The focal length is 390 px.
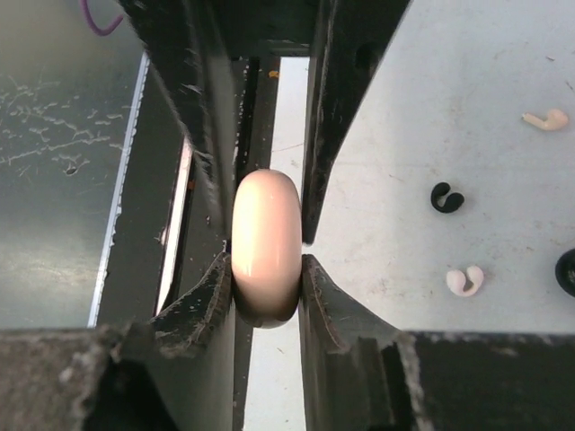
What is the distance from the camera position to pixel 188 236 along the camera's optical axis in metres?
0.367

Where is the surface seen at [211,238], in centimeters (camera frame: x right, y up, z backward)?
(-7.2, -2.2, -36.1)

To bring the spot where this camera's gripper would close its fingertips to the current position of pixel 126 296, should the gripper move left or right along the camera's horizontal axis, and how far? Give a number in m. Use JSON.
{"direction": "left", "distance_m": 0.145}

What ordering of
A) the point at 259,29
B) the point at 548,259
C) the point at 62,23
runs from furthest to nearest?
the point at 62,23, the point at 548,259, the point at 259,29

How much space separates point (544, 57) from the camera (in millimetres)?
352

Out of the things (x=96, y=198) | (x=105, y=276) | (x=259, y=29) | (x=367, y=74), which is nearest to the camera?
(x=367, y=74)

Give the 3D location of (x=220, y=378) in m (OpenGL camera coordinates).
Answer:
(-0.015, -0.036, -0.086)

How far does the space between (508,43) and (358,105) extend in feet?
1.071

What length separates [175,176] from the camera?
38.3 cm

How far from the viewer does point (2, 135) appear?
443 mm

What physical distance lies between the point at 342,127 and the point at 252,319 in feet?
0.220

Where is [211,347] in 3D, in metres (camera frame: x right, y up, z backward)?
(-0.015, -0.025, -0.073)

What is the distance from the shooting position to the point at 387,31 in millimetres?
102

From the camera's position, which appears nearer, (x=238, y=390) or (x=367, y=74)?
(x=367, y=74)

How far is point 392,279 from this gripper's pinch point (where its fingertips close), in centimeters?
20.2

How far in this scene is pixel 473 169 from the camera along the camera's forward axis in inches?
13.26

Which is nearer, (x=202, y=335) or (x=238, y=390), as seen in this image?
(x=202, y=335)

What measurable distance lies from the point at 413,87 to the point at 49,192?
0.391 m

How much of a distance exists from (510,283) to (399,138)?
0.151 m

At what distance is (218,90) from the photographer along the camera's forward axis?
123mm

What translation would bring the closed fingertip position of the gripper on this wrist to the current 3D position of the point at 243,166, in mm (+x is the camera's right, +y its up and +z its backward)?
(-37, 66, -232)

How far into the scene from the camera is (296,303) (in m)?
0.122

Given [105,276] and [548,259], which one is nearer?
[548,259]

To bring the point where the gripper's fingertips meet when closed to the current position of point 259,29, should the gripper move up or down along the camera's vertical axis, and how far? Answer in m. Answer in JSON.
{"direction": "up", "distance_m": 0.085}

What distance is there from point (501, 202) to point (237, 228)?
0.280 m

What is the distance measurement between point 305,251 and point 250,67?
0.207 metres

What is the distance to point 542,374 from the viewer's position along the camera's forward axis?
3.3cm
